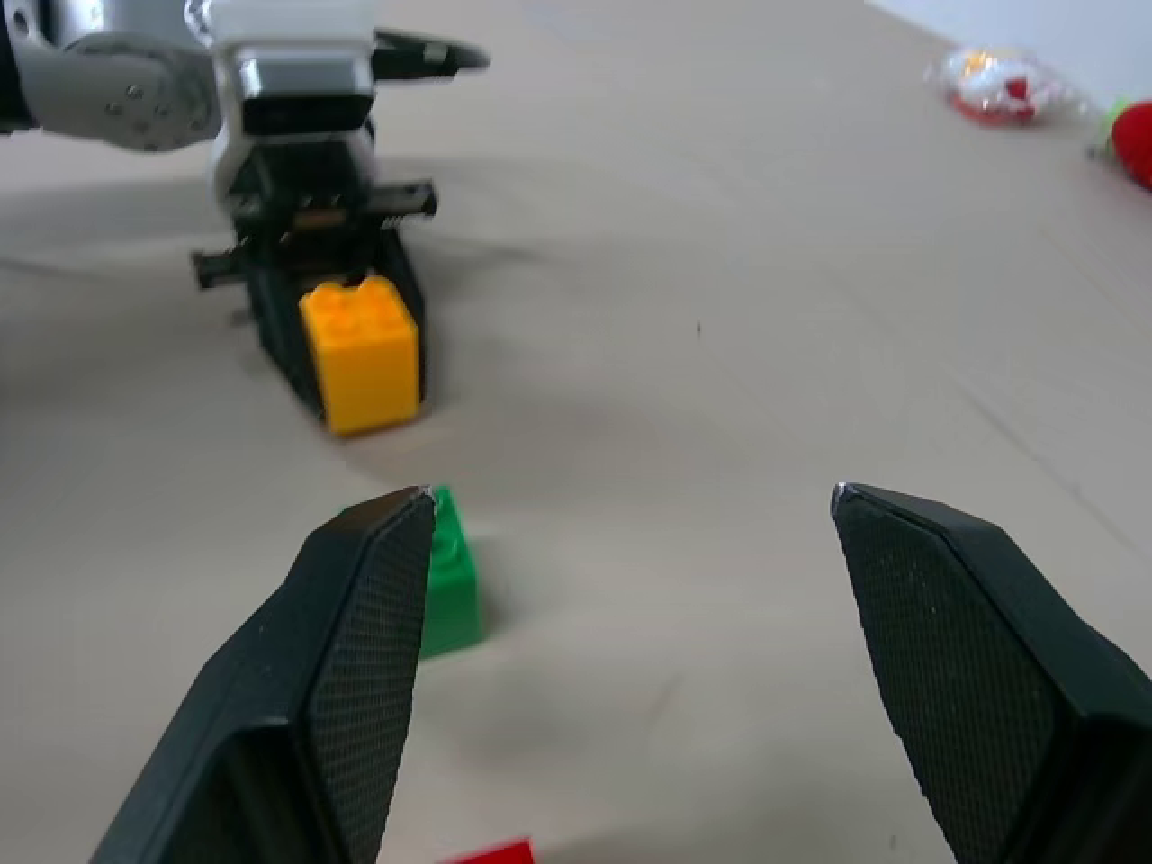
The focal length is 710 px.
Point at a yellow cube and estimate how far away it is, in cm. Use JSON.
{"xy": [362, 328], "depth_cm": 22.7}
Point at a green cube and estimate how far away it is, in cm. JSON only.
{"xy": [454, 625], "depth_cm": 18.7}
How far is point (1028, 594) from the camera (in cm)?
6.8
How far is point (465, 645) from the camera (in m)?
0.194
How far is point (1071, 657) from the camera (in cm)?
6.1
